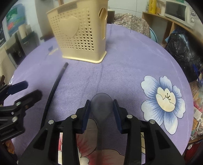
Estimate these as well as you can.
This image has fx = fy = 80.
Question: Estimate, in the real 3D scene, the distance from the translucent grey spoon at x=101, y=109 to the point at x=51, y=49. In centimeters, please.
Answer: Just about 33 centimeters.

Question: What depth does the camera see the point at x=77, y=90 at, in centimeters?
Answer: Around 14 centimeters.

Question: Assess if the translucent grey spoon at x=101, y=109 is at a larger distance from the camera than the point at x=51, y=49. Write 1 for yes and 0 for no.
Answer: 0

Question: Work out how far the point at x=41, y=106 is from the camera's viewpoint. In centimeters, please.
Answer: It's roughly 12 centimeters from the lens.

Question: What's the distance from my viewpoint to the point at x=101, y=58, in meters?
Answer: About 0.19 meters from the camera.

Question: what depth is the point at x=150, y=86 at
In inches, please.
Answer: The camera is 6 inches from the point at x=150, y=86.

